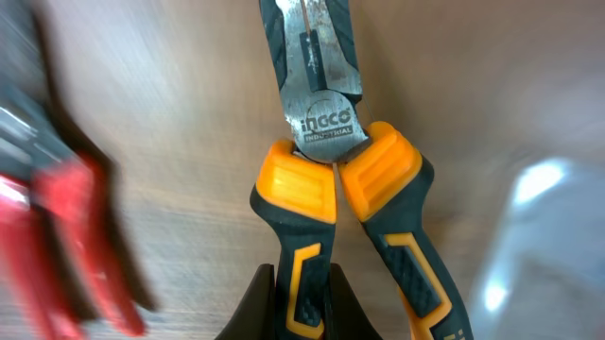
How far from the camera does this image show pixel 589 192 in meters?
0.17

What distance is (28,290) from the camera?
14.9 centimetres

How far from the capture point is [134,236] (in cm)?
16.3

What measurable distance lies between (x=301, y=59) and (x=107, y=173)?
0.13 metres

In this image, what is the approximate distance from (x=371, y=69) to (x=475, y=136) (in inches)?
2.60

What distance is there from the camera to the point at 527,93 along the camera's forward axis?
0.16 metres

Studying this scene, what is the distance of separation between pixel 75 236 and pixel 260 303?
127 mm

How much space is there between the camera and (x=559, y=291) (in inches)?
7.24

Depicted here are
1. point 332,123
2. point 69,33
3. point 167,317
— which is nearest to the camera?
point 332,123

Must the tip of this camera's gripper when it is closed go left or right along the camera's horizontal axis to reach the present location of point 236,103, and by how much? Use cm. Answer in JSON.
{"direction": "left", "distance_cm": 3.2}

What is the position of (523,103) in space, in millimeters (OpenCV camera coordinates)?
(115, -35, 159)

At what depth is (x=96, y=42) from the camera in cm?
14.2

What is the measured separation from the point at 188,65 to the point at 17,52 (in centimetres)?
6.9

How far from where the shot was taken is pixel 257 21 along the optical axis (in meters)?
0.14

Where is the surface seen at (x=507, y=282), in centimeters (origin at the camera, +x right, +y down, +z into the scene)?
(12.2, 6.7, 18.1)

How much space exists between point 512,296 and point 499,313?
0.043 feet

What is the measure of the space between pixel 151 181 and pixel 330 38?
127mm

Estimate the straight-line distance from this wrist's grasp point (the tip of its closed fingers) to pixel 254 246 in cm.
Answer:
7.7

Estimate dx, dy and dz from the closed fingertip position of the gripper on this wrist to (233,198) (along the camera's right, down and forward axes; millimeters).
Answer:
(-36, -19, 66)

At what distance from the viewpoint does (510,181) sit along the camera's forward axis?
0.550 ft

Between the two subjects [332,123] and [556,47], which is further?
[556,47]

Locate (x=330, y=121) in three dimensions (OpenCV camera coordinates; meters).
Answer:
(0.006, -0.012, 0.071)

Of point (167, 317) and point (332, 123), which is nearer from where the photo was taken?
point (332, 123)

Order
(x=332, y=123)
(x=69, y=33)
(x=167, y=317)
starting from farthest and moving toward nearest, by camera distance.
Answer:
(x=167, y=317), (x=69, y=33), (x=332, y=123)

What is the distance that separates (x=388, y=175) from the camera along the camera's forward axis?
7.2cm

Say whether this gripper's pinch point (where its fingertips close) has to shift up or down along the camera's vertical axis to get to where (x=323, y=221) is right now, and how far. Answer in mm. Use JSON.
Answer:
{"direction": "up", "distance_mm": 22}
